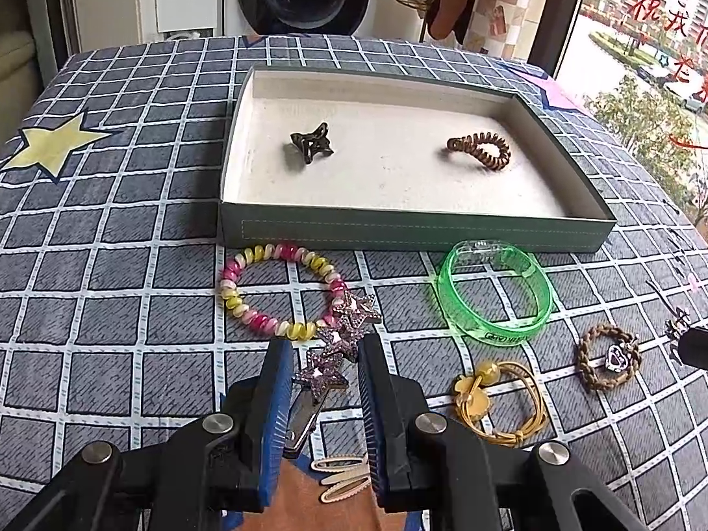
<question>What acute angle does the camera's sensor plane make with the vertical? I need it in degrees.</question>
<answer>49 deg</answer>
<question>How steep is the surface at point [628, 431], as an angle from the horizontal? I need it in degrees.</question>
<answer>0 deg</answer>
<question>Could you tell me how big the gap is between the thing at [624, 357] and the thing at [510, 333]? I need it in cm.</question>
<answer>2.7 centimetres</answer>
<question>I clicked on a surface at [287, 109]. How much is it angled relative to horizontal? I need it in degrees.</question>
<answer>2 deg</answer>
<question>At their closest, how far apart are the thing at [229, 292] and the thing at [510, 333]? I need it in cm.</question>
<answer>5.4 centimetres</answer>
